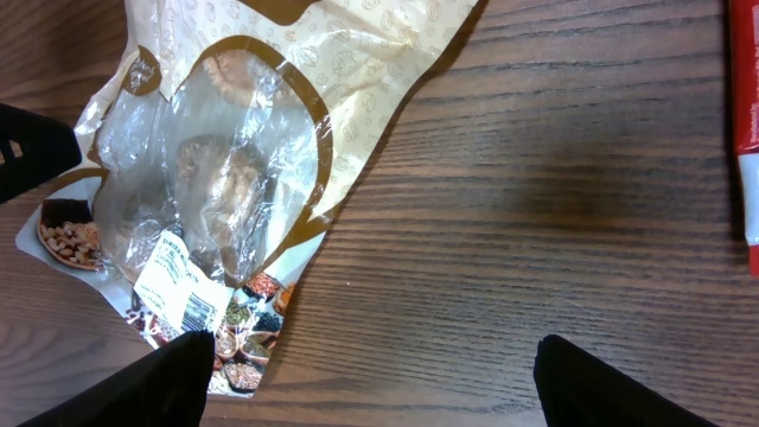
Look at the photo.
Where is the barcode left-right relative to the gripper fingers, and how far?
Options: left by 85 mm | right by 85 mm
left by 85 mm
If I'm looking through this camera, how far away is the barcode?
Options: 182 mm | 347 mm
182 mm
